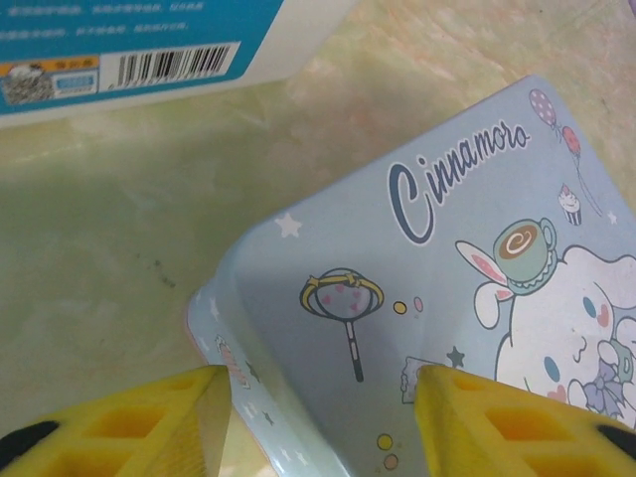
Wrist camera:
To land the fingertips on the tin near (447, 298), translate the gripper 1.4 in to the right, 0.2 in up and 0.7 in forward.
Relative to the jaws, the side-to-side position of the storage box near (119, 50) is 2.4 in to the left.
Projected onto the approach axis, the distance from the fingertips to the storage box near (119, 50) comes to 2.3 in.
For pointing at the storage box near (119, 50), the required shift in the wrist image is up.
